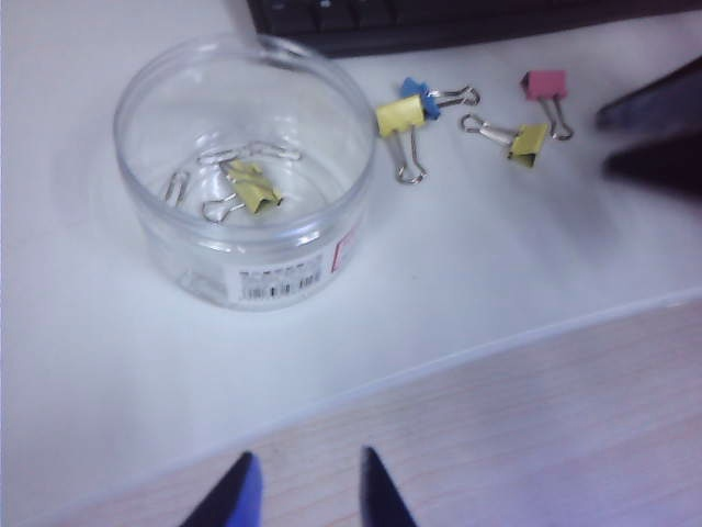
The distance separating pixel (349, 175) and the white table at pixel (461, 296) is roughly 8.7 cm.
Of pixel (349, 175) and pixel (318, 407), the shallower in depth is pixel (318, 407).
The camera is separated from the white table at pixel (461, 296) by 24.5 cm.
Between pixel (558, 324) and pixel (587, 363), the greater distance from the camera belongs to pixel (587, 363).
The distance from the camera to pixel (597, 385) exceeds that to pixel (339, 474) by 4.2 cm.
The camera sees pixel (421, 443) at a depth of 26.7 cm.
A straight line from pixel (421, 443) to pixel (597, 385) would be 11.3 cm long.
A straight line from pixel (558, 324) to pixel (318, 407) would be 12.5 cm long.
